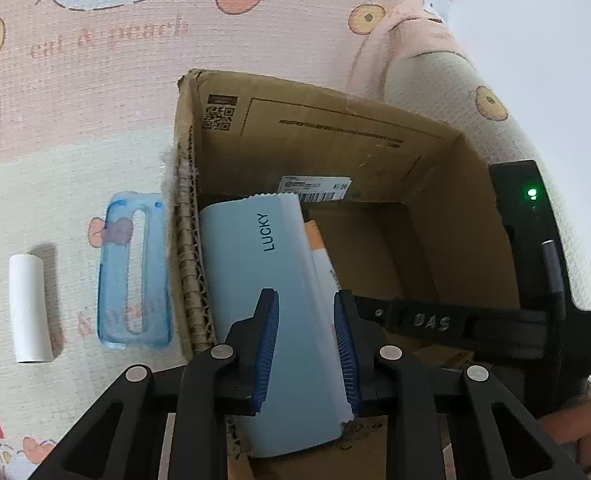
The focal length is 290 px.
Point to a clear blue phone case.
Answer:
[135, 273]

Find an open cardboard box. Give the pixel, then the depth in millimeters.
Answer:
(363,136), 251 millimeters

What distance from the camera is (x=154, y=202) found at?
0.305 meters

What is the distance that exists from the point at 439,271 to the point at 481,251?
70mm

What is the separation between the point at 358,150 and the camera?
0.265m

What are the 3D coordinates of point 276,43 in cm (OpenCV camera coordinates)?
(-3.3, -28.9, 35.7)

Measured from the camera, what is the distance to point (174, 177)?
0.123 metres

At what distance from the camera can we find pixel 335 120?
0.735ft

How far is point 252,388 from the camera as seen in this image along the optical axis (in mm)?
70

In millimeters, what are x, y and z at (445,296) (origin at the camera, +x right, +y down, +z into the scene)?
(195, 76, 338)

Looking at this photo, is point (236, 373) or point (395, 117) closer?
point (236, 373)

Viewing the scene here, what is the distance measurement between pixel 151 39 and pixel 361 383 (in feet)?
1.336

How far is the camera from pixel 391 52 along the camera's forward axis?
0.350 meters

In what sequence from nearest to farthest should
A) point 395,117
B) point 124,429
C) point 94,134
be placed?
point 124,429 < point 395,117 < point 94,134

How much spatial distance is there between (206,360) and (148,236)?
0.252 meters

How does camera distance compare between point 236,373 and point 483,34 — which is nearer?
point 236,373

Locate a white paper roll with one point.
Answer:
(29, 308)

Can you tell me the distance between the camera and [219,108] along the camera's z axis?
0.182 meters

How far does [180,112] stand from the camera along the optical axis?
14.2 centimetres

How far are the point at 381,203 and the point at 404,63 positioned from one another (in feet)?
0.689

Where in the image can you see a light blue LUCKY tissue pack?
[241,287]
